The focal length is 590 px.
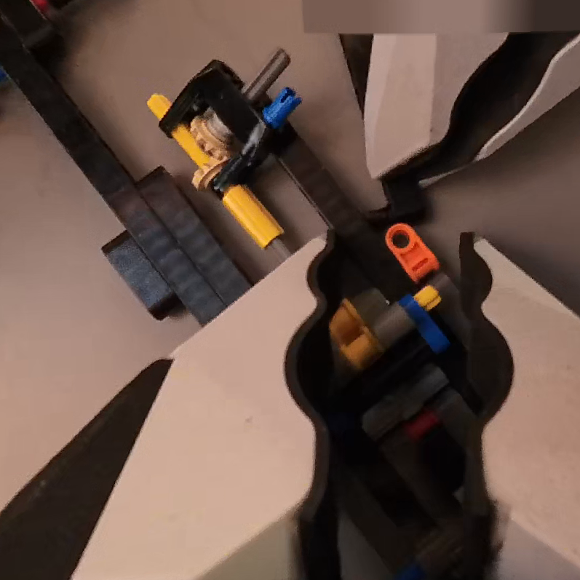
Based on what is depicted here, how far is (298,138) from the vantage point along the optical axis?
0.504 feet

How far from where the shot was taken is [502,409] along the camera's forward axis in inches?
3.11

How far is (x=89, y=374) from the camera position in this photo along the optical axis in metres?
0.161

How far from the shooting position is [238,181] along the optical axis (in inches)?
6.03

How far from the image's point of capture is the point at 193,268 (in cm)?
15.2

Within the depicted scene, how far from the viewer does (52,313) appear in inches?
6.44
